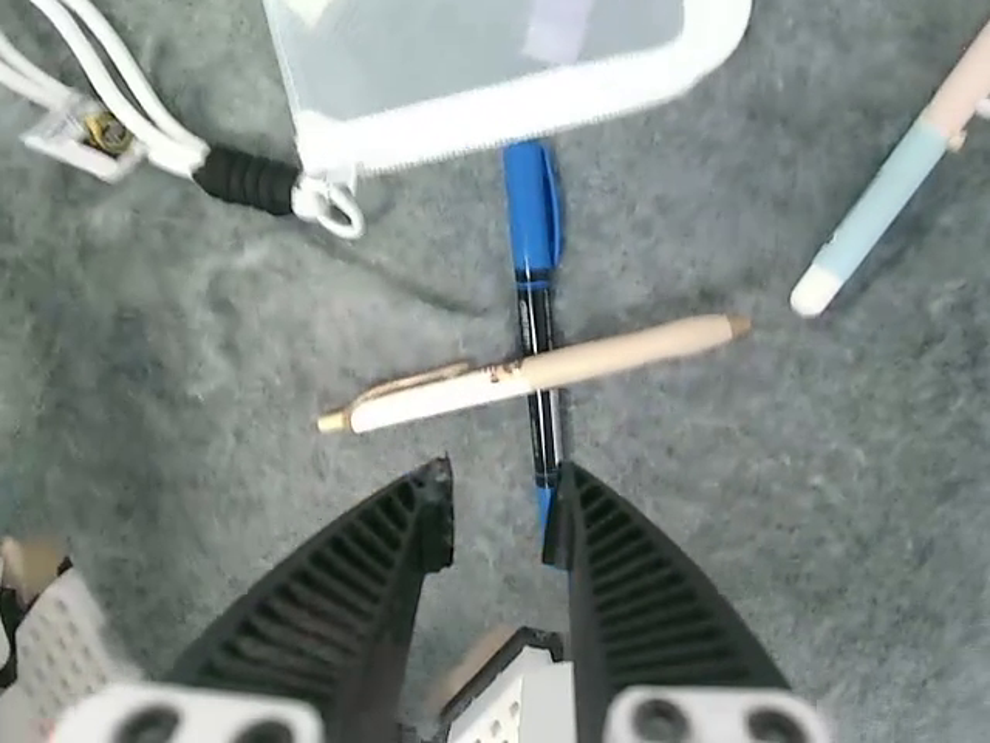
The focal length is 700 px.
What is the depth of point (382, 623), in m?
0.094
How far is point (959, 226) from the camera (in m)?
0.216
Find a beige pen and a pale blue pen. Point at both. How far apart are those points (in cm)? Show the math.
Beige pen: pixel (534, 372), depth ≈ 21.9 cm
Pale blue pen: pixel (890, 194), depth ≈ 20.8 cm
Gap across the image ≈ 11.8 cm
Depth gap = 21.9 - 20.8 = 1.1 cm
Distance = sqrt(gap across the image^2 + depth gap^2) = sqrt(11.8^2 + 1.1^2) = 11.9 cm
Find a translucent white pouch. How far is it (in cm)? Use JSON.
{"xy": [480, 62], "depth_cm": 21.5}
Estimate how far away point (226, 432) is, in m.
0.252
